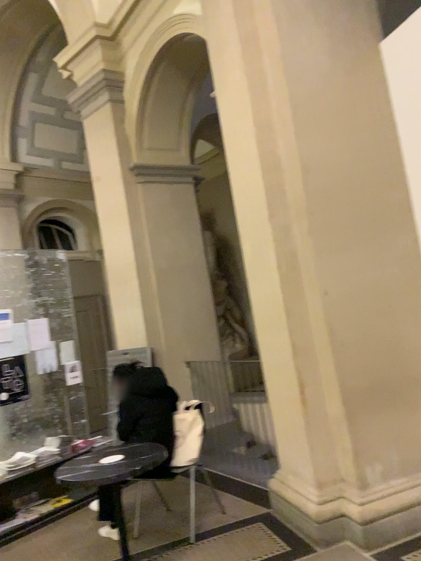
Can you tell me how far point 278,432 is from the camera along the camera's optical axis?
344cm

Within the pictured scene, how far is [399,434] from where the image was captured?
9.77 ft

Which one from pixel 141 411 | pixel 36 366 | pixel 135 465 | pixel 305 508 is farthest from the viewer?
pixel 36 366

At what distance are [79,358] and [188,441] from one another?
1.91 metres

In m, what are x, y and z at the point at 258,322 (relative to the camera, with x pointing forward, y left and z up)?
(3.44, -0.35, -0.30)

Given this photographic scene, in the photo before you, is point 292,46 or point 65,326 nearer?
point 292,46

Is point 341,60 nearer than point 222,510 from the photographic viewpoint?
Yes

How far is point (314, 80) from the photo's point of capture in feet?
10.1

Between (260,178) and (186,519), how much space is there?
8.12ft

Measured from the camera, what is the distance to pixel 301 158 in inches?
118

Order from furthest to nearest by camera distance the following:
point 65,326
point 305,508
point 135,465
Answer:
point 65,326 → point 305,508 → point 135,465

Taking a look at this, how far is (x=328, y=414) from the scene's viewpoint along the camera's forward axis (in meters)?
2.98

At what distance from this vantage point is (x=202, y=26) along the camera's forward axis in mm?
3883

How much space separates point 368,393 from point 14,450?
10.3 feet

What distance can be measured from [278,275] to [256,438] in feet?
7.04

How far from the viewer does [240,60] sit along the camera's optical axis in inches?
125

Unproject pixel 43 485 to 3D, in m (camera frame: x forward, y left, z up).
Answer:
(4.27, 1.49, -1.83)

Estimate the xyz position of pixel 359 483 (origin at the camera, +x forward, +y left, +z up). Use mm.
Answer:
(2877, -891, -1216)

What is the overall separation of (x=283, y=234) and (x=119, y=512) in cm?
212

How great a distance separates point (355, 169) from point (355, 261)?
0.61 m

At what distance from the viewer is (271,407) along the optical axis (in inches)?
137

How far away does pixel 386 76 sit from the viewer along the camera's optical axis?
10.7 ft

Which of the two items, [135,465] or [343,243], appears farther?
[343,243]
